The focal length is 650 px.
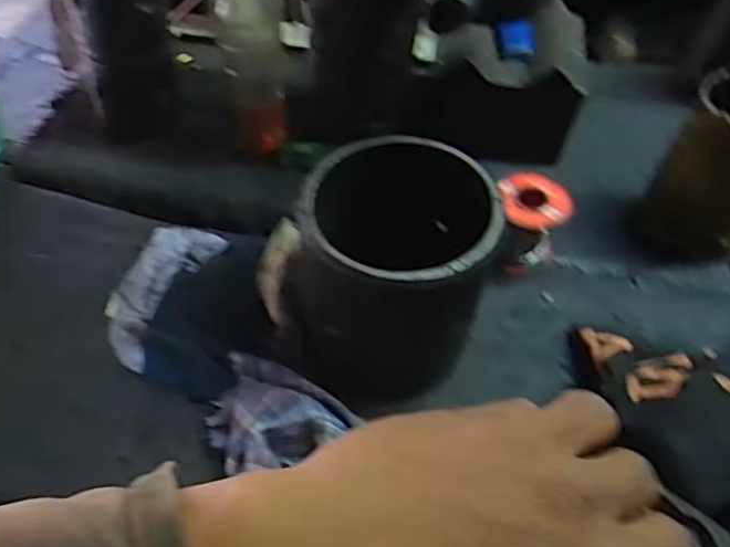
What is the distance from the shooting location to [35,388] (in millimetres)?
419

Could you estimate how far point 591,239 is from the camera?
62.2cm

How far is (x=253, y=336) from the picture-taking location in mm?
435

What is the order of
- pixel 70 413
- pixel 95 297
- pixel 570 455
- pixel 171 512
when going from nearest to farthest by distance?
1. pixel 171 512
2. pixel 570 455
3. pixel 70 413
4. pixel 95 297

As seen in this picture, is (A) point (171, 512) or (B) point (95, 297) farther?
(B) point (95, 297)

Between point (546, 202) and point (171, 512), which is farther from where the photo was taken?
point (546, 202)

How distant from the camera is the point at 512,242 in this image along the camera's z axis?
516 millimetres

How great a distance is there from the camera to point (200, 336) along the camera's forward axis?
44.5 cm

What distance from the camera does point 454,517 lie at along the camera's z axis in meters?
0.192

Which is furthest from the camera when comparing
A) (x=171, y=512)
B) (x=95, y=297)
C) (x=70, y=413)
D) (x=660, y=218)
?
(x=660, y=218)

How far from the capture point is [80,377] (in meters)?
0.428

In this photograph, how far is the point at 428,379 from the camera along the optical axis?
421 mm

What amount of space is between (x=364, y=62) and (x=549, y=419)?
1.270 ft

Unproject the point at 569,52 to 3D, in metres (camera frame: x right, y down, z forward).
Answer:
(0.160, -0.180, 0.573)

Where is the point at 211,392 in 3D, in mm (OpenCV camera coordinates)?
(-102, 79, 415)

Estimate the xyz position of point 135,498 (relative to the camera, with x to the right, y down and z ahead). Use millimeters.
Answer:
(-70, 69, 185)

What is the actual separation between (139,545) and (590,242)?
1.736 ft

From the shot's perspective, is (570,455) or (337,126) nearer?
(570,455)

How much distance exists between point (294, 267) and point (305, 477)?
262 mm

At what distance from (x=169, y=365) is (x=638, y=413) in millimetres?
290

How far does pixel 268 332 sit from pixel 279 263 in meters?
0.049

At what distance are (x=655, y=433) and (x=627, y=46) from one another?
28.63 inches

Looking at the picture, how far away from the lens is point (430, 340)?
1.337 feet
